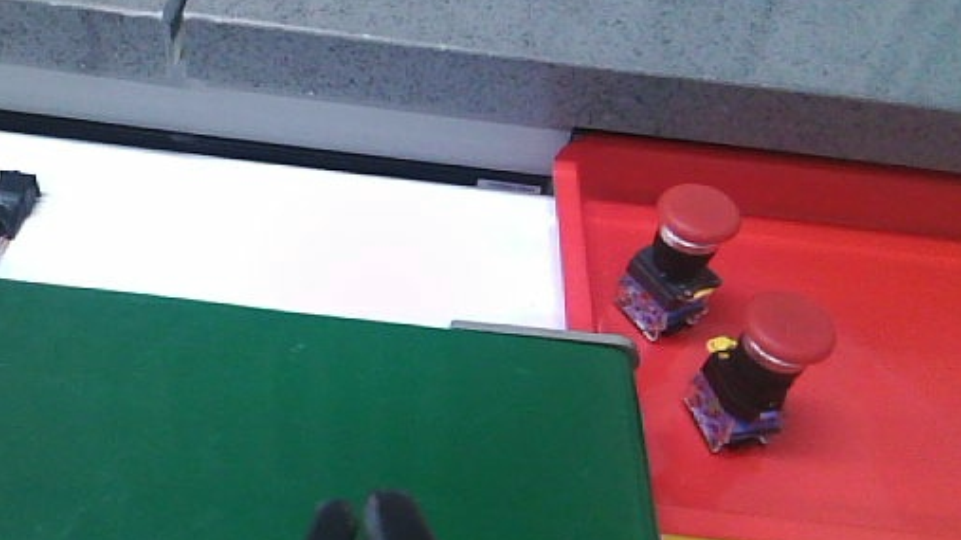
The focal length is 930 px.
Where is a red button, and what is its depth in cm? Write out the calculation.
Location: (698, 215)
Opposite edges: (676, 186), (719, 243)
Size in pixels = sqrt((719 - 676)**2 + (243 - 186)**2) = 71 px
Actual size ~ 3.5 cm
Depth = focal length * actual size / size in pixels = 930 * 3.5 / 71 = 45.8 cm
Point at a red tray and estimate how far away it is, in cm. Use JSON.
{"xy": [863, 474], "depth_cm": 43.1}
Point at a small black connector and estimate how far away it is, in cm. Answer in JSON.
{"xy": [16, 190], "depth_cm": 50.6}
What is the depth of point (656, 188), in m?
0.536
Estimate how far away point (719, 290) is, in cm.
50.8
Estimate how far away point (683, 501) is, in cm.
41.5
